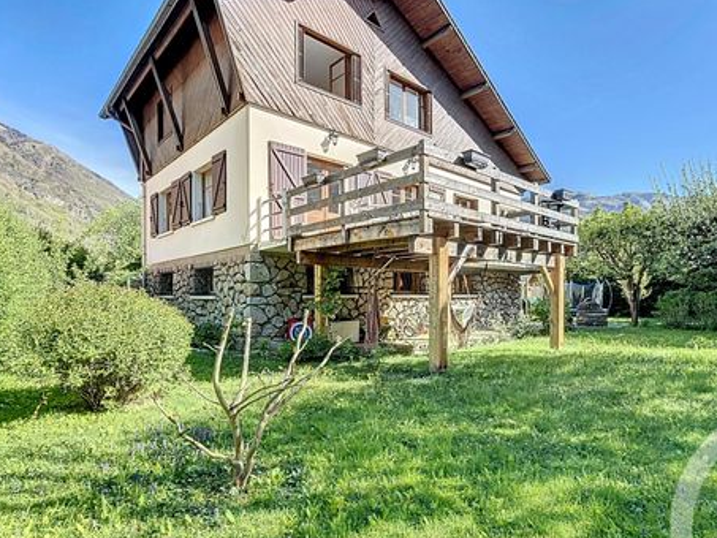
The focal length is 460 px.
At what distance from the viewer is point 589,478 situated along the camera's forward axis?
3.05 m

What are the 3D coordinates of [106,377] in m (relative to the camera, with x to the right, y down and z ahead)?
(-2.89, 1.27, 5.46)

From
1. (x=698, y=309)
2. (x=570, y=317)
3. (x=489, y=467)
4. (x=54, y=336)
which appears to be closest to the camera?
(x=489, y=467)

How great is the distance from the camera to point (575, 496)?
9.20ft

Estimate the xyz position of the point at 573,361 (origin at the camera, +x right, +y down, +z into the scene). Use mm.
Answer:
(3698, 1595, 7573)

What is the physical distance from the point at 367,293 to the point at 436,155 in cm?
456

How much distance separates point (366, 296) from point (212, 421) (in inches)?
243

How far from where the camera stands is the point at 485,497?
2851 mm

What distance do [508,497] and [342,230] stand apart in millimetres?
5451

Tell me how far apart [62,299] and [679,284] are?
18.9 meters

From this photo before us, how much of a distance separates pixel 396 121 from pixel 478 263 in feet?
14.4

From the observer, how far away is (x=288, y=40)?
10.4 meters

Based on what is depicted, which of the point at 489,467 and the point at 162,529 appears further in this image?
the point at 489,467

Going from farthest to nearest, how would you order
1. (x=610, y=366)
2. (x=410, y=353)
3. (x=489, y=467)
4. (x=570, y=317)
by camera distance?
(x=570, y=317) > (x=410, y=353) > (x=610, y=366) > (x=489, y=467)

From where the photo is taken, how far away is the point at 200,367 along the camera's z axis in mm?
8364

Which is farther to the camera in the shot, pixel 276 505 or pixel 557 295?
pixel 557 295

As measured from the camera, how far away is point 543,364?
7467 millimetres

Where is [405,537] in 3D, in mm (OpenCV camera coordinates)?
(268, 1499, 2465)

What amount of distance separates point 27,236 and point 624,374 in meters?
10.6

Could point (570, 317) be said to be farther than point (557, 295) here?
Yes

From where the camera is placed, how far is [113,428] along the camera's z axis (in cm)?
482

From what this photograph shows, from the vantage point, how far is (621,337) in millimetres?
11457

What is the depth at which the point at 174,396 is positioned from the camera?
20.5ft
